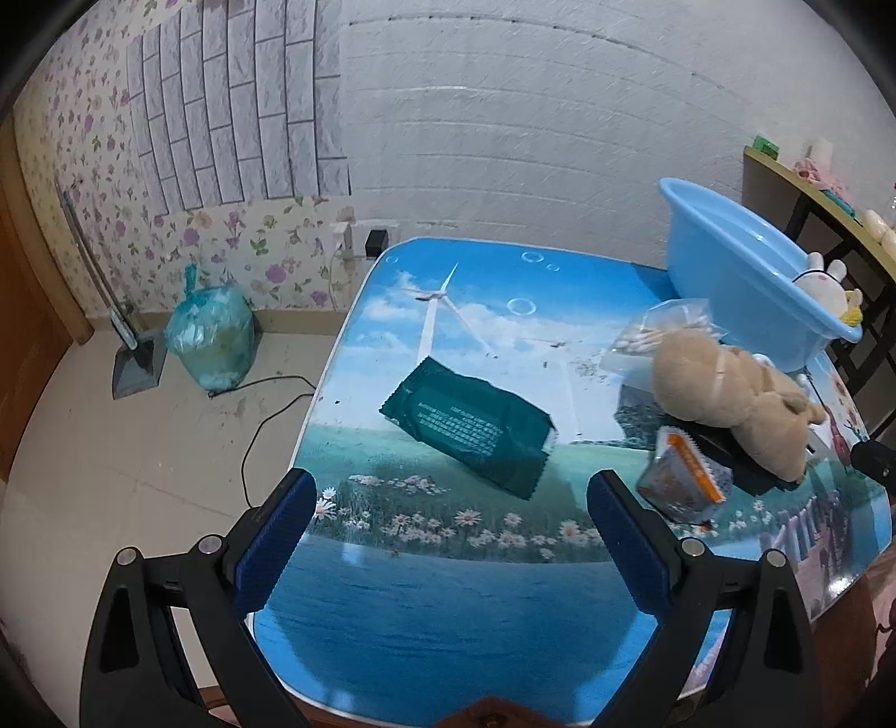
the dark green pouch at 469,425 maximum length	8.7 centimetres
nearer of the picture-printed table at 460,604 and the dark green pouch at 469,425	The picture-printed table
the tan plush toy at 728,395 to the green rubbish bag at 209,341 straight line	98.3 centimetres
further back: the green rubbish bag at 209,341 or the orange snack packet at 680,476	The green rubbish bag
